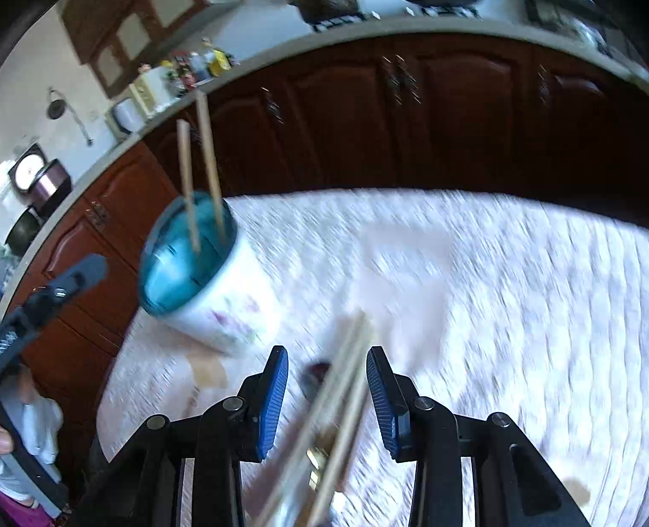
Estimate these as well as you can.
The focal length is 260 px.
what is the distance from camera to point 480,104 minus the distance to point 179,315
Use mm. Roughly is fine.
Answer:
341
what is the distance from camera to point 133,256 minus the distance to point 173,331
Use mm. Roughly is fine.
Answer:
710
what is the distance from camera to point 330,149 minus the distance to point 473,154
Use mm. Roughly is fine.
Answer:
181
What is the distance between the camera and point 124,130 (mm)? Roughly is fine.
Answer:
942
